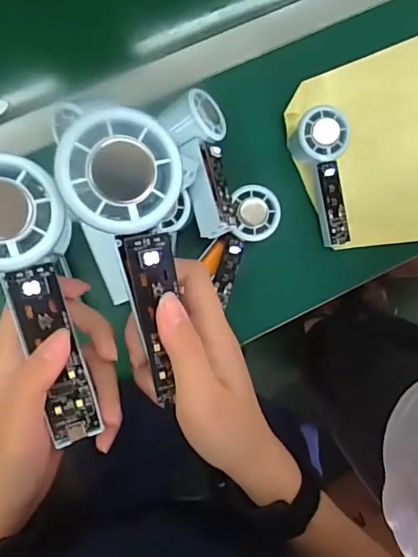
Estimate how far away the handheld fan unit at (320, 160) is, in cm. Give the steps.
Edges: (324, 105), (325, 245)
Physical span ≈ 16.0 cm
Span in pixels = √((325 - 324)² + (245 - 105)²) = 140 px
Focal length ≈ 480 px
Depth = focal length · physical span / span in pixels = 480 · 16.0 / 140 = 54.9 cm
